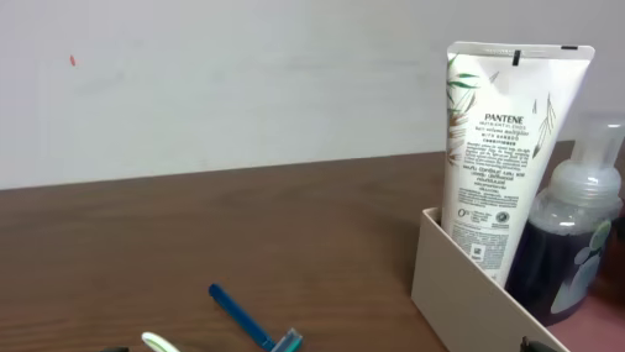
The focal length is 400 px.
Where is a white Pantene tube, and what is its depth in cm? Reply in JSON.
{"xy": [513, 85], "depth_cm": 23.0}
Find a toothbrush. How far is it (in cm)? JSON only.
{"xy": [158, 345], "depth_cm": 30.7}
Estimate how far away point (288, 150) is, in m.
0.607
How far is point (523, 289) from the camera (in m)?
0.310
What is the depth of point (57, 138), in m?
0.544
